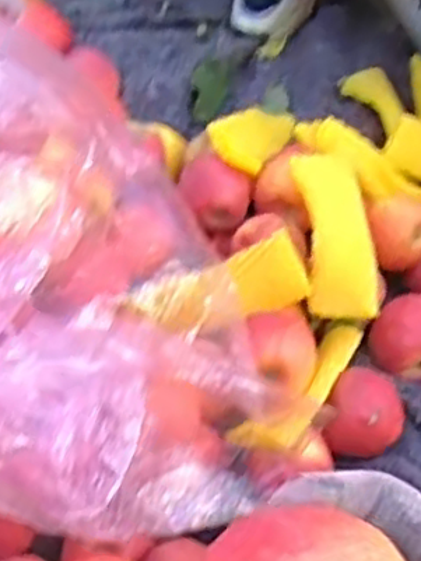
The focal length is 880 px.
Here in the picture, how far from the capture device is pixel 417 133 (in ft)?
3.135

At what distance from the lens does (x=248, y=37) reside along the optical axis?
1206 millimetres

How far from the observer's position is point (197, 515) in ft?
2.031

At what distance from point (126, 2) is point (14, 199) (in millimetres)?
764

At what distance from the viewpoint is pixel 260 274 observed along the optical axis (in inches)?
30.81

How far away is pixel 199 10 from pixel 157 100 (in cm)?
20.7

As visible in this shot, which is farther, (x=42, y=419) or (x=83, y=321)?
(x=83, y=321)

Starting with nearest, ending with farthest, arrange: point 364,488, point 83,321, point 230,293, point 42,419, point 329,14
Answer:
point 364,488, point 42,419, point 83,321, point 230,293, point 329,14

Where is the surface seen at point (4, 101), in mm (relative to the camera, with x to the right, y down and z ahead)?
(-137, -119, 597)

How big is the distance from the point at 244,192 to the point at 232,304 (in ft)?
0.584

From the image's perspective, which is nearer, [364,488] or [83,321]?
[364,488]

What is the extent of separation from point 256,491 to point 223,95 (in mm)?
577

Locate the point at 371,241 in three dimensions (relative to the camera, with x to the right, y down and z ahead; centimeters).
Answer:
(14.8, -3.6, 82.0)

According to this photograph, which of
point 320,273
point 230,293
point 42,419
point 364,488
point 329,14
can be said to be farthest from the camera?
point 329,14

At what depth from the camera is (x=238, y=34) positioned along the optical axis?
1216 mm

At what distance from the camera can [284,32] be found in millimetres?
1201

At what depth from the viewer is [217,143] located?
84.5 cm

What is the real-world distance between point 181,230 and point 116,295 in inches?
4.56

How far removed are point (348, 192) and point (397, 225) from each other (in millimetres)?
56

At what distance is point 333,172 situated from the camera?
83.9 cm

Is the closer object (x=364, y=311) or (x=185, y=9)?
(x=364, y=311)

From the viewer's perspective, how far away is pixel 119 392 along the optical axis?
0.564m

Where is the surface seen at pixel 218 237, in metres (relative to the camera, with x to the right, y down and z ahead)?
(0.008, -0.041, 0.843)
